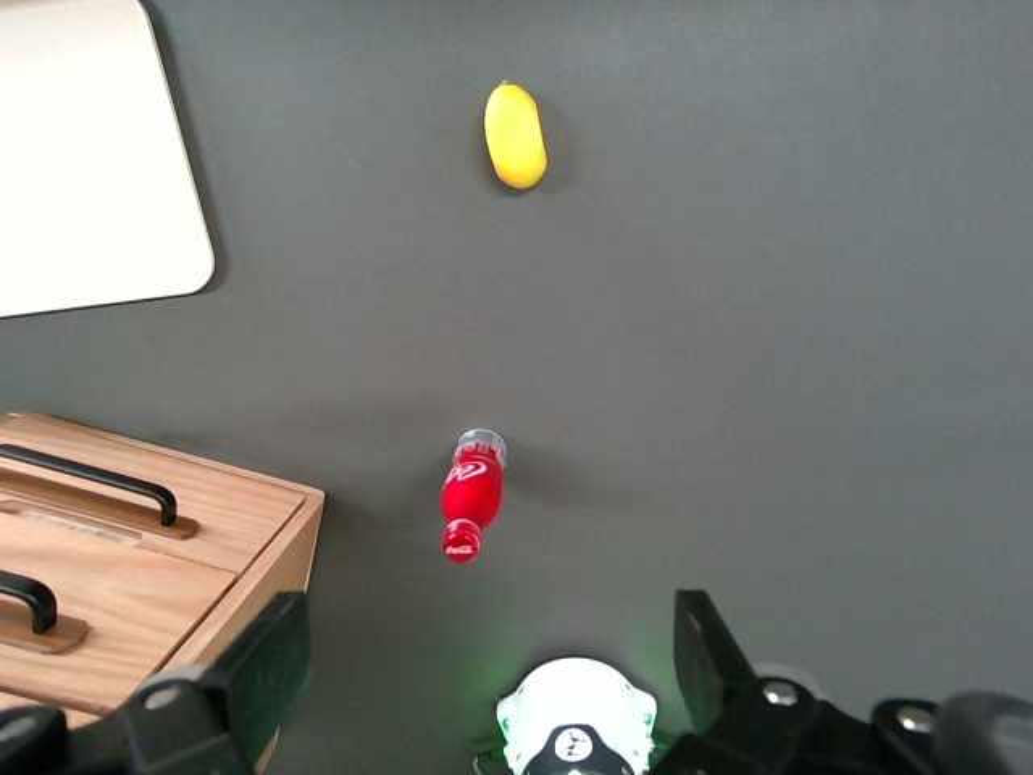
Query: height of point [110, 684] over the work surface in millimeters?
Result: 290
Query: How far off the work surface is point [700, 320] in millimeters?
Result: 0
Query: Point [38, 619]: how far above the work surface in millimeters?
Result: 269
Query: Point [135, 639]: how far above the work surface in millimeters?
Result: 251
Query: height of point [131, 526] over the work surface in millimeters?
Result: 137
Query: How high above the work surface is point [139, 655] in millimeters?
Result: 263
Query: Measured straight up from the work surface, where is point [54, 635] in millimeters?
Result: 268
